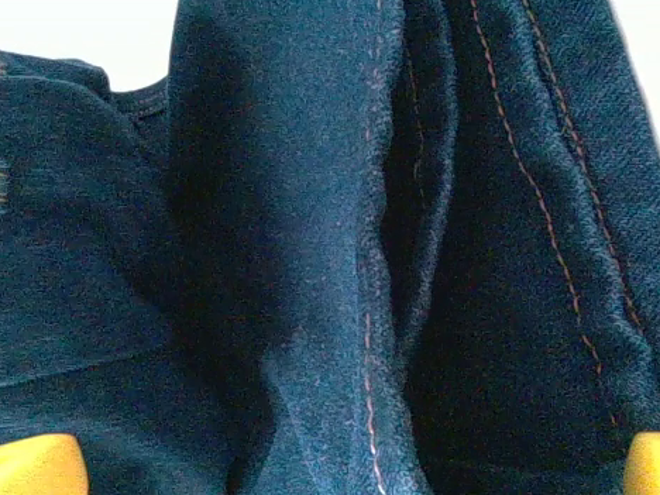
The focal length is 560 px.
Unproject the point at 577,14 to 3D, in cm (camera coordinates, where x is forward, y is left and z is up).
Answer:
(10.3, -4.7, 4.4)

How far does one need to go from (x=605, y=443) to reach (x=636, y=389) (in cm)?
1.3

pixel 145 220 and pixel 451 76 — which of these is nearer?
pixel 451 76

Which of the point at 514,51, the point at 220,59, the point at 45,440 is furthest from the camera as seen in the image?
the point at 220,59

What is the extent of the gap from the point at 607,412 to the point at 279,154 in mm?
90

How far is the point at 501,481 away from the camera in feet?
0.352

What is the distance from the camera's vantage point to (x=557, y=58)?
107 mm

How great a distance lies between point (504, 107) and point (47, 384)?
0.377 ft

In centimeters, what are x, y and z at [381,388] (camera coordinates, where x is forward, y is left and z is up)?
(8.8, -0.8, -2.2)

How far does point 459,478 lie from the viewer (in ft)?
0.373

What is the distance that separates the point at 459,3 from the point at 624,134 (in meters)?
0.048

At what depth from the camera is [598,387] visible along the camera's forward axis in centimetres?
10.2

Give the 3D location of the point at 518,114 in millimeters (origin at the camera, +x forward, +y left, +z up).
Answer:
(113, -39, 27)

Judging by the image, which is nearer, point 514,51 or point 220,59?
point 514,51

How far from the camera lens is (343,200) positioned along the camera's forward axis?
11.0cm

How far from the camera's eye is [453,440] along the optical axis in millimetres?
122

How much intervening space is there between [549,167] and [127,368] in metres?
0.106

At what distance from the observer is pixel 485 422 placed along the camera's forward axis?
0.118 m

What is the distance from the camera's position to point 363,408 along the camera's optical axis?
92 millimetres

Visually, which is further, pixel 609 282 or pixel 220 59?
pixel 220 59

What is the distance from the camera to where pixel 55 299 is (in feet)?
0.415

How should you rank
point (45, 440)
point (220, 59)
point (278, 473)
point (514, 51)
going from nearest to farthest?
1. point (45, 440)
2. point (514, 51)
3. point (278, 473)
4. point (220, 59)

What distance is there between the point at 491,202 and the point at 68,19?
1.179 ft
